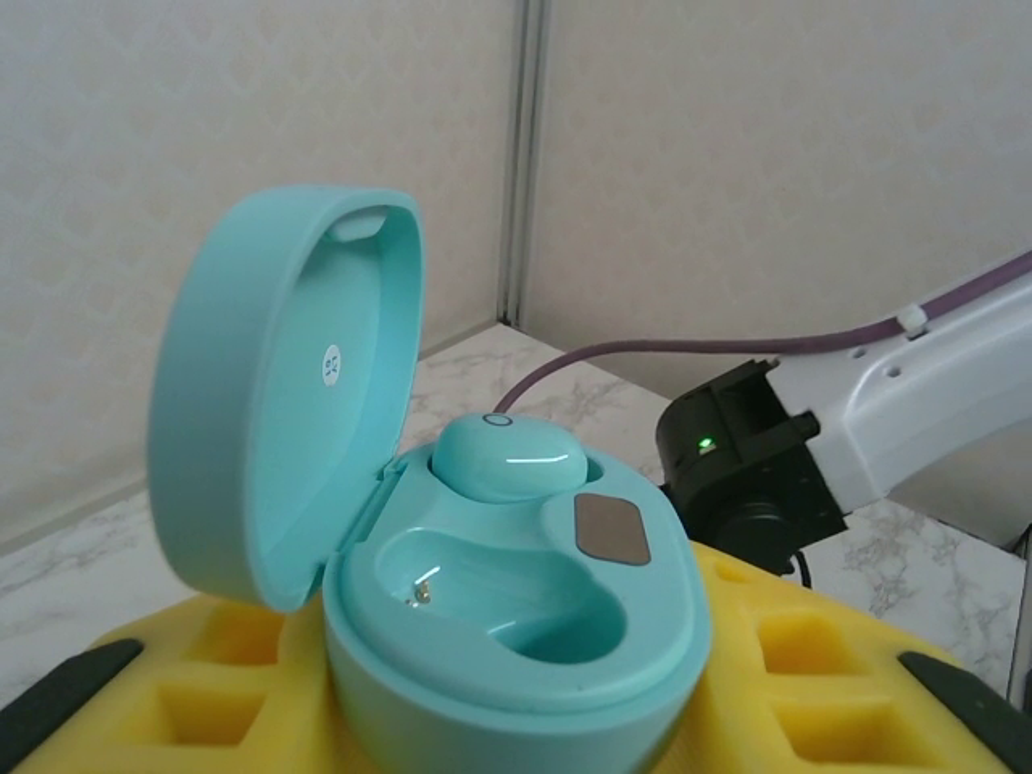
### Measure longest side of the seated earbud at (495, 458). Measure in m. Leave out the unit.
0.021

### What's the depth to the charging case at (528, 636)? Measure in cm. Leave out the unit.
6.4

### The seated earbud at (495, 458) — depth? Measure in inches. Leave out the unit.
3.1

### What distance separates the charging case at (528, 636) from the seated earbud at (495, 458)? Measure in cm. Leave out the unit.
2.3

